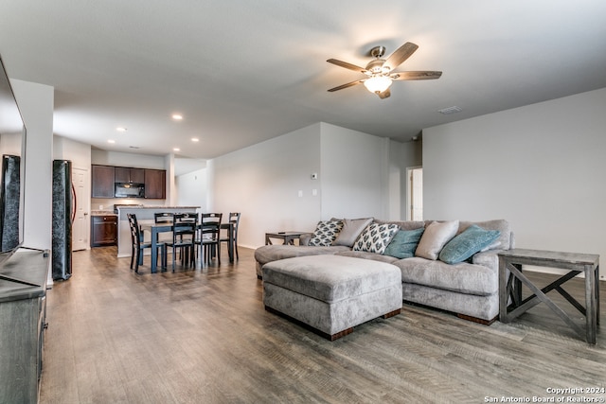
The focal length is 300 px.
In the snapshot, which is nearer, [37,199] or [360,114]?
[37,199]

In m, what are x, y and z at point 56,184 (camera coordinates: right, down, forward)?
(-3.45, -0.24, 4.20)

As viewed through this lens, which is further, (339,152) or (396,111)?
(339,152)

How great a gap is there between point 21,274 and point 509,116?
6143mm

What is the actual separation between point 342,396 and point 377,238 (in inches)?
90.4

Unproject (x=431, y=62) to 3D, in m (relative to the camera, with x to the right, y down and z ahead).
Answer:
(1.42, -1.54, 3.31)

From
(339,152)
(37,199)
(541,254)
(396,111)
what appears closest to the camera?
(541,254)

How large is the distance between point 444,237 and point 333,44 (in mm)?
2251

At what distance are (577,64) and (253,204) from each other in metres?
6.14

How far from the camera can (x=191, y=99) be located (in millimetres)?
4414

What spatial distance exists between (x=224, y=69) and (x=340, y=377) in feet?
10.7

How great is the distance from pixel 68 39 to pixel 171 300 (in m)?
2.74

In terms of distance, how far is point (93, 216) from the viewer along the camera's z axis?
7609 mm

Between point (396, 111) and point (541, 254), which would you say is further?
point (396, 111)

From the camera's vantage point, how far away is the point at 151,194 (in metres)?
8.95

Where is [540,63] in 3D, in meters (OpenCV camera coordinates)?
(2.65, -1.54, 3.35)

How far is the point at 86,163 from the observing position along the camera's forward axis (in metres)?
7.38

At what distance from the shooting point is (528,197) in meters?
4.71

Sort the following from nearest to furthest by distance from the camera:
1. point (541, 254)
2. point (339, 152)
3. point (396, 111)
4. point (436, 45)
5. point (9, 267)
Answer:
1. point (9, 267)
2. point (541, 254)
3. point (436, 45)
4. point (396, 111)
5. point (339, 152)

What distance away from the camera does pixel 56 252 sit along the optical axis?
4.11 m

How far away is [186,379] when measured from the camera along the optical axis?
1732 millimetres

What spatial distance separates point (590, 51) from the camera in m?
3.09

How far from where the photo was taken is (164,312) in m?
2.84
